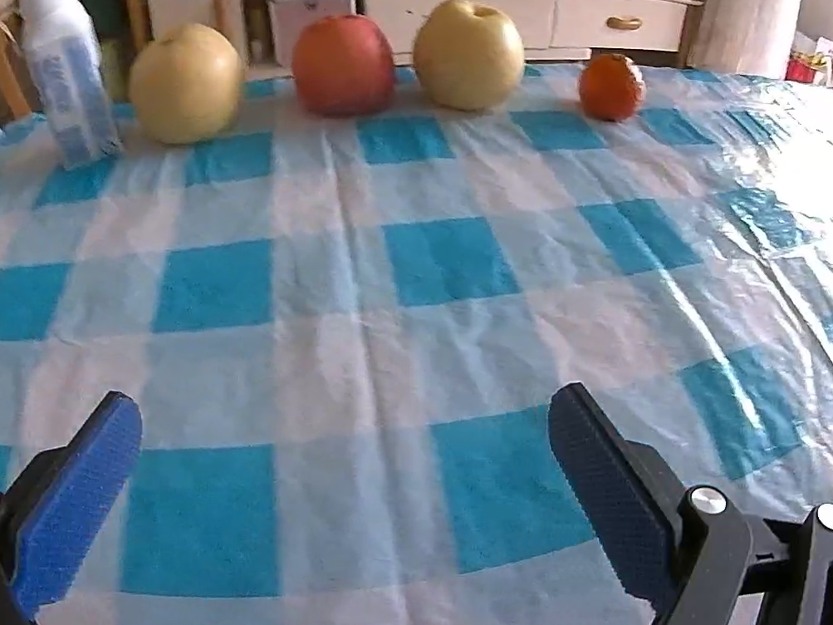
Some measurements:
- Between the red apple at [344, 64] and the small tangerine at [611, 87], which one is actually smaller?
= small tangerine
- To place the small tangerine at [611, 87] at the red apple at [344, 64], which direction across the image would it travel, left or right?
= left
